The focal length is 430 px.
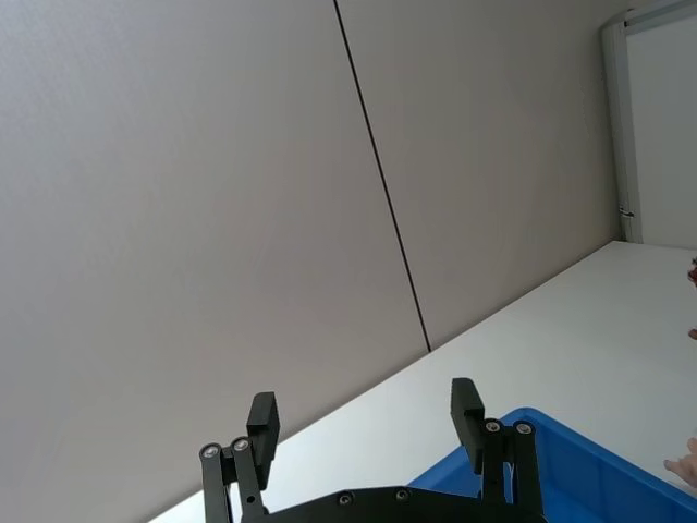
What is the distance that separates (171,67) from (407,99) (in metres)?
0.28

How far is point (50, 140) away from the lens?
1.228 feet

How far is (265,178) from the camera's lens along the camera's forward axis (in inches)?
18.46

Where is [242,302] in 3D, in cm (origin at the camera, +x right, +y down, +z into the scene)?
(-11.9, 5.2, 47.4)

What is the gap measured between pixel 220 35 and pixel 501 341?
1.650ft

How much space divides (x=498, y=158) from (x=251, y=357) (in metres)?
0.44

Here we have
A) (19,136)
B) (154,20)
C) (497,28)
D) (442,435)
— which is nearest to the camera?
(19,136)

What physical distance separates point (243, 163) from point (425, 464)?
0.36 metres

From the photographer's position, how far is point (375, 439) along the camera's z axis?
0.48 m

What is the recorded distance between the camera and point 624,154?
690mm

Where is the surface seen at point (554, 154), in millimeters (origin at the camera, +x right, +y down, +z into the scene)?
(322, -158, 671)

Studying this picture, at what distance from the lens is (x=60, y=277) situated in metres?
0.39

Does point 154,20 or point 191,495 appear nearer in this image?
point 154,20

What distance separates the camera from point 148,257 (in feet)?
1.39

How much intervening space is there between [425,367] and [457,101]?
359 millimetres

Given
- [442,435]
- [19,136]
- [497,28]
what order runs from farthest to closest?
[497,28] → [442,435] → [19,136]

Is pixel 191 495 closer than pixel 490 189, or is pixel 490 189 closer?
pixel 191 495

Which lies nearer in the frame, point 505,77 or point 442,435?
point 442,435

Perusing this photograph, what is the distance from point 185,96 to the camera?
1.381 ft

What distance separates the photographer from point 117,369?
0.42m

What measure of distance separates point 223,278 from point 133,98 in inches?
7.67

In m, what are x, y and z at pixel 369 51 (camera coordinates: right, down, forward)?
(0.023, -0.240, 0.505)

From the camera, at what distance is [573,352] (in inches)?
20.44
